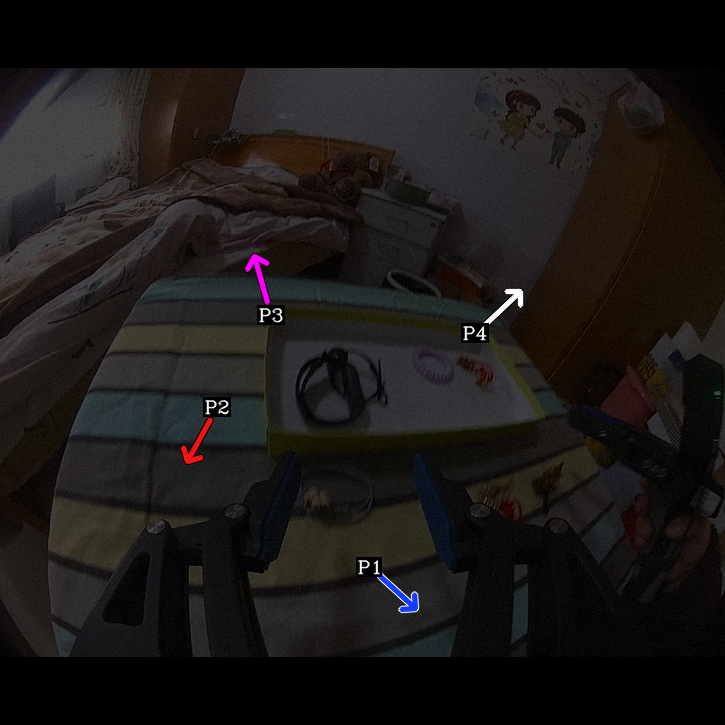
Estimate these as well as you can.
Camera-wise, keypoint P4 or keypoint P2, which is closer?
keypoint P2

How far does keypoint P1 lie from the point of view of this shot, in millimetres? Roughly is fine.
136 millimeters

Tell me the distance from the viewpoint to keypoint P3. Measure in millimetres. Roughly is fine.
735 millimeters

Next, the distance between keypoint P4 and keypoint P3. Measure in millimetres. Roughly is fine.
1481 millimeters

